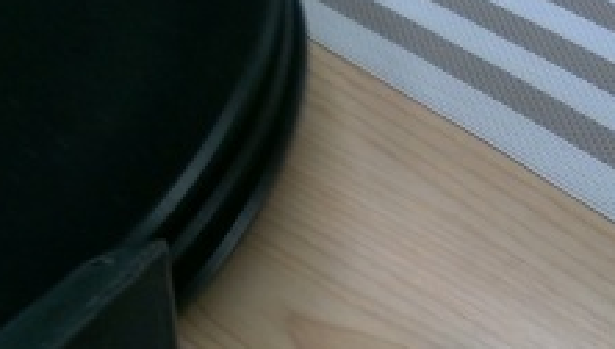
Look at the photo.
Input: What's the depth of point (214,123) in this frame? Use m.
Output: I'd say 0.150 metres.
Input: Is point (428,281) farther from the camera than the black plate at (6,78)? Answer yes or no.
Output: no
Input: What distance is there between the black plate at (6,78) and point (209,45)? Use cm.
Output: Estimated: 7.1 centimetres.
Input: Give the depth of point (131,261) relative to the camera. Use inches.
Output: Estimated at 3.3 inches.
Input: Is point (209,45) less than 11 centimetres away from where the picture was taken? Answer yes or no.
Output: no
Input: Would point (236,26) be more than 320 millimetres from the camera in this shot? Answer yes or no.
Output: no
